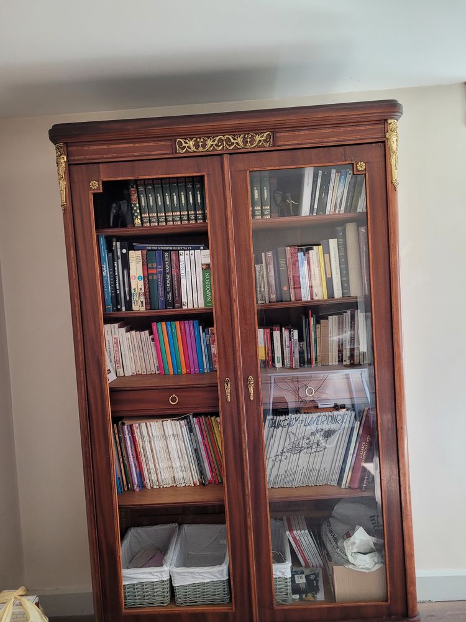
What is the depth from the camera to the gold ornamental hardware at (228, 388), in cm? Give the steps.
Opposite edges: (227, 377), (227, 402)
Actual size across the view ~ 9.8 cm
Size in the image = 402 - 377 = 25 px
Focal length ~ 470 px
Depth = focal length * actual size / size in the image = 470 * 9.8 / 25 = 184.2 cm
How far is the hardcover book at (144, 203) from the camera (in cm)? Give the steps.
Opposite edges: (140, 180), (146, 226)
Actual size across the view ~ 20.3 cm
Size in the image = sqrt((146 - 140)**2 + (226 - 180)**2) = 46 px
Depth = focal length * actual size / size in the image = 470 * 20.3 / 46 = 207.4 cm
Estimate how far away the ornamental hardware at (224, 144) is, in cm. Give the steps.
Opposite edges: (175, 147), (273, 139)
Actual size across the view ~ 37.6 cm
Size in the image = sqrt((273 - 175)**2 + (147 - 139)**2) = 98 px
Depth = focal length * actual size / size in the image = 470 * 37.6 / 98 = 180.3 cm
